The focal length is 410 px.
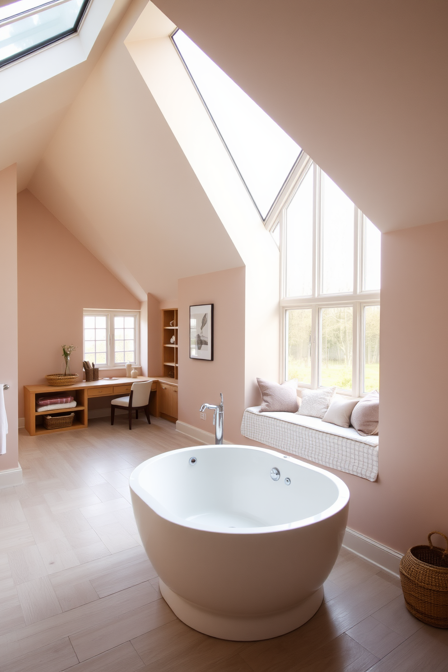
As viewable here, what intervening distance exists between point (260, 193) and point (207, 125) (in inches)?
35.4

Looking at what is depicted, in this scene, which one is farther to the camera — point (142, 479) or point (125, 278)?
point (125, 278)

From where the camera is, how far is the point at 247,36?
1.77m

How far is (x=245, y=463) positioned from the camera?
10.3ft

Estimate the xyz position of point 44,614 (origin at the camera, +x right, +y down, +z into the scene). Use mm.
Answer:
(-950, 1480, 2150)

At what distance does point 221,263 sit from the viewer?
14.8 ft

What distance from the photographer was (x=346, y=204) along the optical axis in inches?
148

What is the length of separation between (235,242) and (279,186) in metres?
0.81

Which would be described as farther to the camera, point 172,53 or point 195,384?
point 195,384

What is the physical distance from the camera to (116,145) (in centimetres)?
394

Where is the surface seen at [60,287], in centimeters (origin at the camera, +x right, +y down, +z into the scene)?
(-248, -74, 617)

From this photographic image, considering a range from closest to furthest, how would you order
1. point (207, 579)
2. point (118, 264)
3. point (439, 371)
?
point (207, 579) < point (439, 371) < point (118, 264)

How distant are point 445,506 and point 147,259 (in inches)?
174

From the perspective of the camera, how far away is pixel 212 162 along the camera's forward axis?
3.80 m

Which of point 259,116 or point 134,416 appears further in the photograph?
point 134,416

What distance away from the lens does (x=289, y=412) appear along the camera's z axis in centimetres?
400

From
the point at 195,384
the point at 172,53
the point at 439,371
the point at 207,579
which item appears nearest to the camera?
the point at 207,579

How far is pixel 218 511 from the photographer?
3141 millimetres

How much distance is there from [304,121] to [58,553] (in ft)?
10.0

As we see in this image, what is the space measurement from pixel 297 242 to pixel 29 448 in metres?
4.00

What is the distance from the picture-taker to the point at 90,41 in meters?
3.01

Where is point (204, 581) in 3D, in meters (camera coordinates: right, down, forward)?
(-0.09, 1.15, 1.90)

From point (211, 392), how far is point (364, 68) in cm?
374
